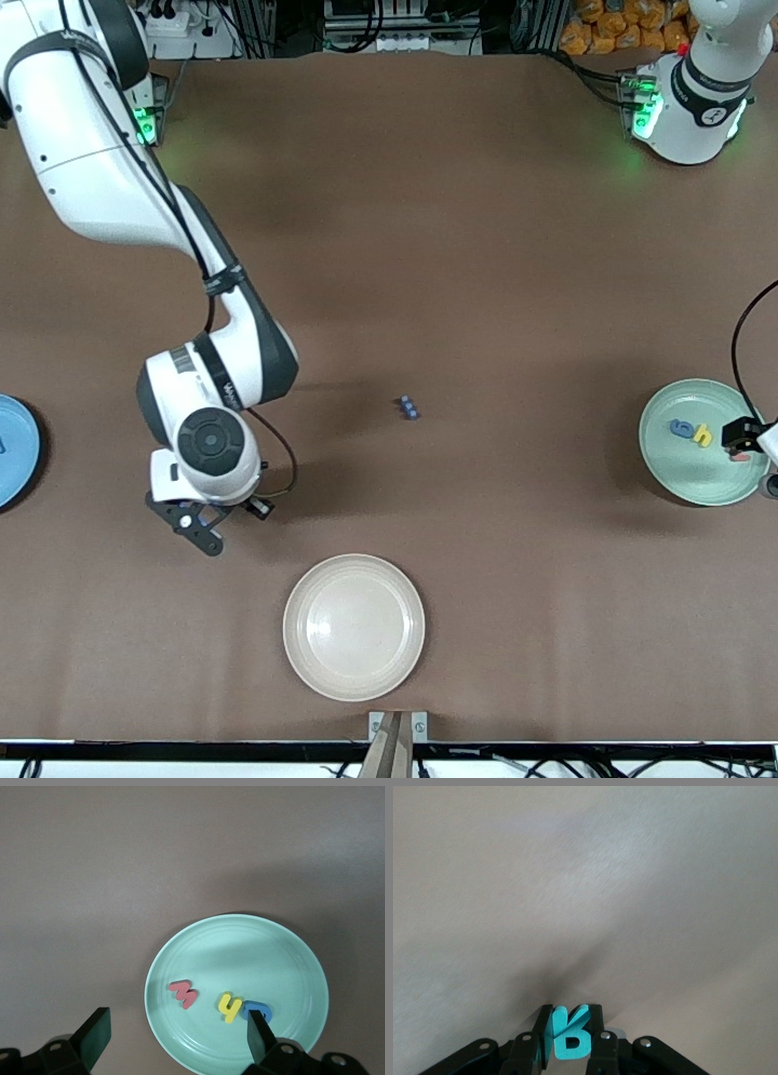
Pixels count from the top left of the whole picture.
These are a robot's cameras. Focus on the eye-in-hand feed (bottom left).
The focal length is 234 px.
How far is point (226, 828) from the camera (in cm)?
24.9
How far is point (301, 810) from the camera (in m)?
0.24
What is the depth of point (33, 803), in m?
0.26
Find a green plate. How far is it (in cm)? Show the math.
Location: (289, 961)
Opposite edges: (148, 1020), (320, 964)
Apparent size = √((320 - 148)² + (1020 - 964)²) = 181 px
True size ≈ 19.7 cm
Distance = focal length × true size / apparent size = 234 × 19.7 / 181 = 25.5 cm
